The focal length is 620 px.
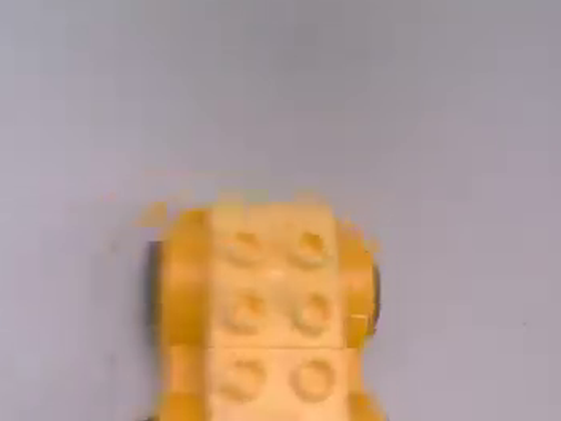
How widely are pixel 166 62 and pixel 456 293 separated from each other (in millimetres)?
125

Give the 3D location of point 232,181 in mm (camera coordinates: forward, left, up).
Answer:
(202, 15, 9)

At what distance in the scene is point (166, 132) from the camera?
0.21 metres

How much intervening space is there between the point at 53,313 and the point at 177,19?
4.62 inches

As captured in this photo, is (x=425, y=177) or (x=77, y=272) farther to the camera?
(x=425, y=177)

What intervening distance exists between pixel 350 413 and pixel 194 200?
9.0 centimetres

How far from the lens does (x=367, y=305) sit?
6.18 inches

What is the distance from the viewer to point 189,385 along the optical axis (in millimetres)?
139

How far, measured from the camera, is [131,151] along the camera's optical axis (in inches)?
7.92

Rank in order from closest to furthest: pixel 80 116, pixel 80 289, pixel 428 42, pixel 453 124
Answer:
pixel 80 289
pixel 80 116
pixel 453 124
pixel 428 42

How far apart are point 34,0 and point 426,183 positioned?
0.15 metres

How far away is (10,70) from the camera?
0.21 m

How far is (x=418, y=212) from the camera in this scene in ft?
0.68

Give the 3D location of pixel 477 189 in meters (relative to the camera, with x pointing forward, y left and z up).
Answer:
(0.217, -0.069, 0.007)

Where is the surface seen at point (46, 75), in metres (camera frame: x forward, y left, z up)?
(0.211, 0.076, 0.043)

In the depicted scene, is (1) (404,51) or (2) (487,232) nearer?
(2) (487,232)

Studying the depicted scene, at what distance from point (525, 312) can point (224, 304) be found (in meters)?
0.11

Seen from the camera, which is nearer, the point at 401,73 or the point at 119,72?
the point at 119,72

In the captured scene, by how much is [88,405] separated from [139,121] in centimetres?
9.3

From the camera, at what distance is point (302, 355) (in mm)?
136

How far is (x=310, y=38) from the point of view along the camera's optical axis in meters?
0.24

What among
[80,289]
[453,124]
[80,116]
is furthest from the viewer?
[453,124]

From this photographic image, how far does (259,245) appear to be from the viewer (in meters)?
0.15
